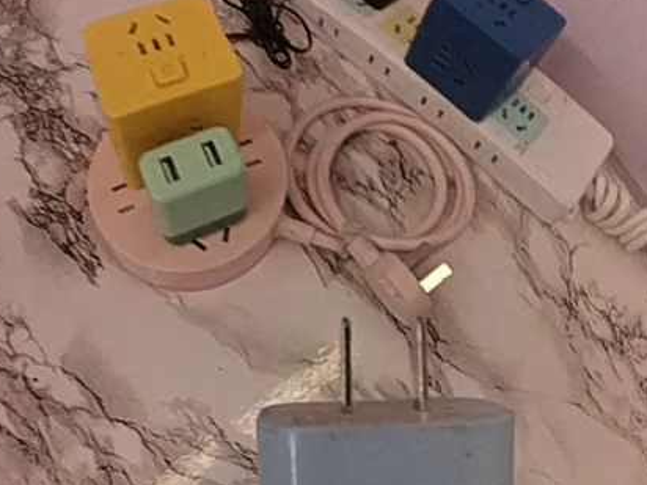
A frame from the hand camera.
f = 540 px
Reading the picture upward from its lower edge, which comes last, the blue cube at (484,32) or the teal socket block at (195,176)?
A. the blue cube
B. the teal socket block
A. the blue cube

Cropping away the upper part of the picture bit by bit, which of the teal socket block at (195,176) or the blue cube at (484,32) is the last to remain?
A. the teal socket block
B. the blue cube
A. the teal socket block

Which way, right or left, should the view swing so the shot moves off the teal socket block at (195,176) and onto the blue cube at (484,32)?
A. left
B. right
B. right

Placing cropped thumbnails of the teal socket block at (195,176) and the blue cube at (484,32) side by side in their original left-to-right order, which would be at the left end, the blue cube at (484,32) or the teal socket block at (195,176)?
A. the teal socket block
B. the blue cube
A. the teal socket block

